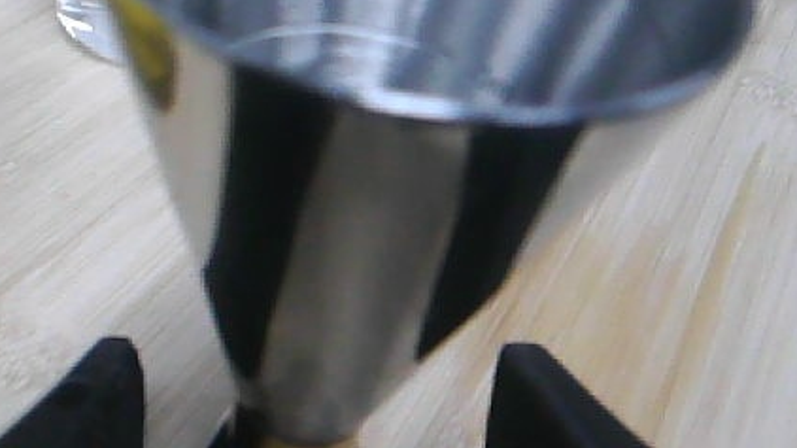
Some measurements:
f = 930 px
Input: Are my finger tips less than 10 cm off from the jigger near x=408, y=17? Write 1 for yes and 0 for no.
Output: 1
